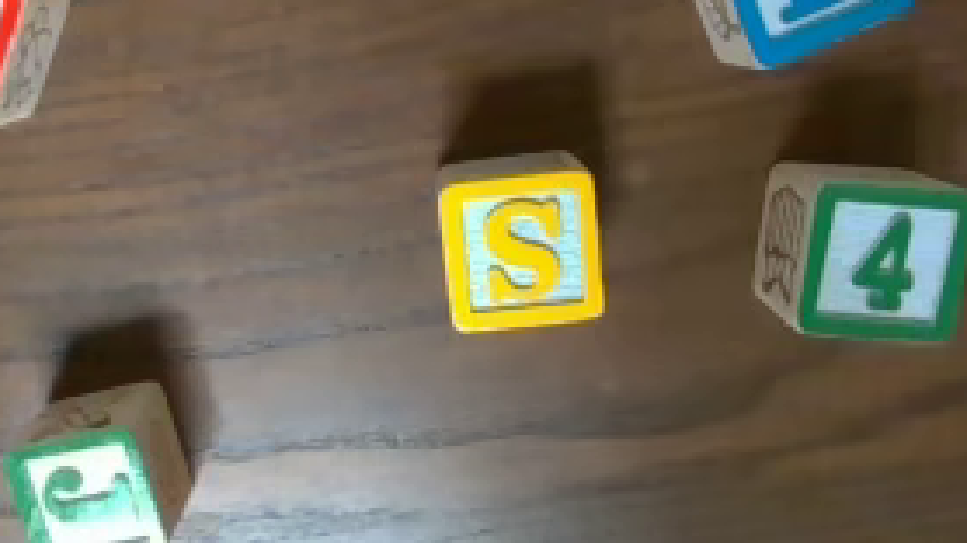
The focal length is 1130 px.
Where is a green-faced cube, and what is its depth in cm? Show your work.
Position in the image: (867, 227)
Opposite edges: (855, 339), (871, 169)
Apparent size = √((871 - 855)² + (339 - 169)²) = 171 px
True size ≈ 3.3 cm
Distance from the camera = focal length × true size / apparent size = 1130 × 3.3 / 171 = 21.8 cm
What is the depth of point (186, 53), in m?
0.248
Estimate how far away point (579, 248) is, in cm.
22.0
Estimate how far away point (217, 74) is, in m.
0.248
